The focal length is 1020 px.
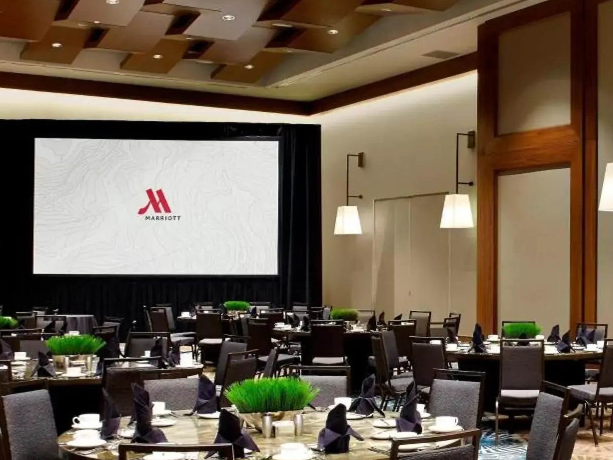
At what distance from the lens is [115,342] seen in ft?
31.5

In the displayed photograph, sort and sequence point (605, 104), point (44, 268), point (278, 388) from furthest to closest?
1. point (44, 268)
2. point (605, 104)
3. point (278, 388)

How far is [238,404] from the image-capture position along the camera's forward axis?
14.2 ft

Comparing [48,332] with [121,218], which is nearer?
[48,332]

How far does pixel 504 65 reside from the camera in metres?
12.3

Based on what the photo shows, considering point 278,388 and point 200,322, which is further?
point 200,322

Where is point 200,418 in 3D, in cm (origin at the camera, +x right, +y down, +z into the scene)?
(-48, 87, 480)

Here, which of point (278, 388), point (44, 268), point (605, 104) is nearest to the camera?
point (278, 388)

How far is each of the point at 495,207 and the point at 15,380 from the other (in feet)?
24.3

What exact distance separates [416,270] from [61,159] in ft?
20.0

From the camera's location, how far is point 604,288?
1083cm

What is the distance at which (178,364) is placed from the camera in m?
7.34

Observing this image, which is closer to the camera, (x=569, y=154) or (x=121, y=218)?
(x=569, y=154)

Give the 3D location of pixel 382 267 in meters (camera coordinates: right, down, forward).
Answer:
(1.28, 0.63, 16.96)

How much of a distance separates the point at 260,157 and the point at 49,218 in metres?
3.56

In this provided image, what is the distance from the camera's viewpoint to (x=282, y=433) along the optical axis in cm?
428

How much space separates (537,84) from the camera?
11.8 m

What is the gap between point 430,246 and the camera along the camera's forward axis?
1551cm

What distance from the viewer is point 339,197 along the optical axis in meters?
18.4

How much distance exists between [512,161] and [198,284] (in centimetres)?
711

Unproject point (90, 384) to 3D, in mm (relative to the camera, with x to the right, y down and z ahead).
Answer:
(-1338, 967, 6626)

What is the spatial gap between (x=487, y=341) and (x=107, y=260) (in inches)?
376

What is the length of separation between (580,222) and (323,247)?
8178 mm
